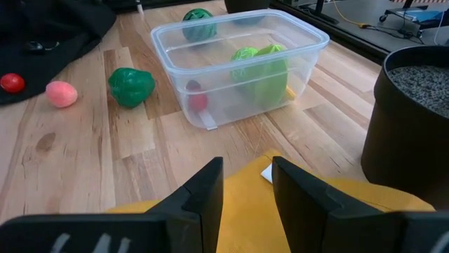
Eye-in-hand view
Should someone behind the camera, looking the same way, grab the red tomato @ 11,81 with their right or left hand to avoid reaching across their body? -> Left.
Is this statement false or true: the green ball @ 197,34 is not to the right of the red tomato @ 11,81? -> False.
